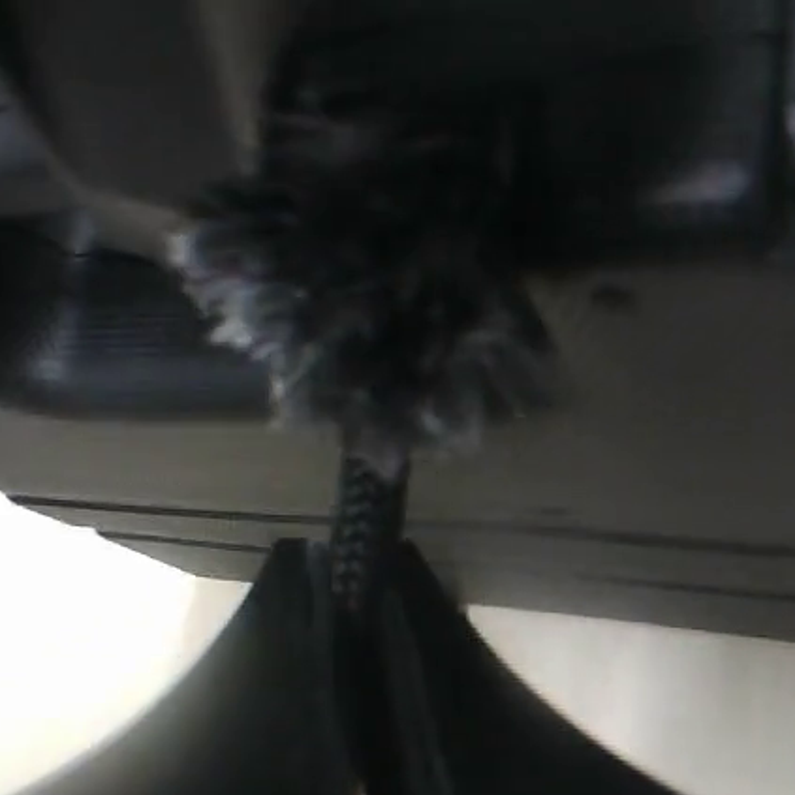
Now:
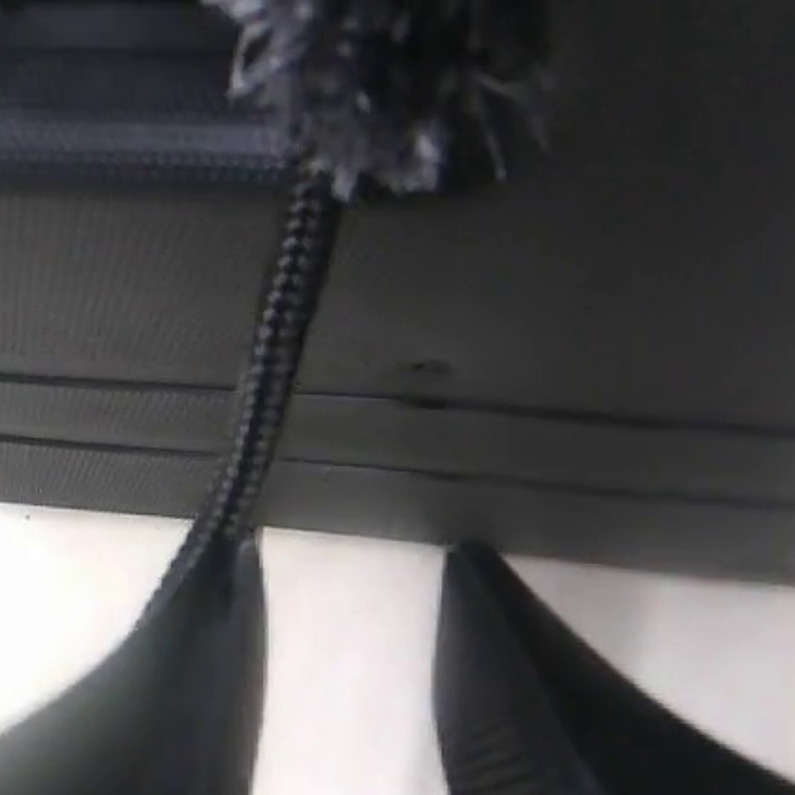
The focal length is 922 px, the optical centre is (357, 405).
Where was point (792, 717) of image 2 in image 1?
out of view
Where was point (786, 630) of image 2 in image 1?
out of view
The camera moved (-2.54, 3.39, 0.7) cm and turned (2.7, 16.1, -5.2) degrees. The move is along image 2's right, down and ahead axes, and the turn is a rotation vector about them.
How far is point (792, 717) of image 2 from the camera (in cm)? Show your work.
Same point in image 1: out of view, so can't triangulate
Depth by eye ≈ 25.1 cm
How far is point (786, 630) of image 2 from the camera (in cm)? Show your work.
Same point in image 1: out of view, so can't triangulate
Depth by eye ≈ 26.0 cm
